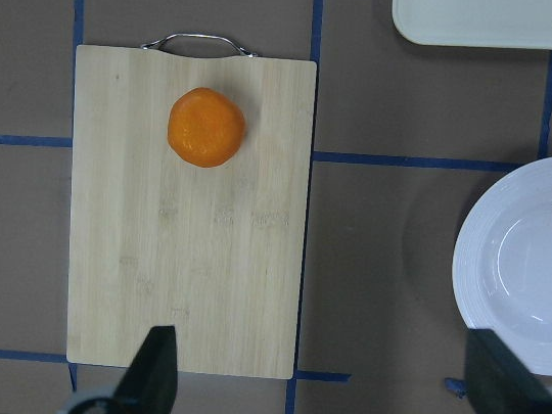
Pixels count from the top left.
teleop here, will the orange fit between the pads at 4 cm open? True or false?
false
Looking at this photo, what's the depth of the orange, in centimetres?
42.1 cm
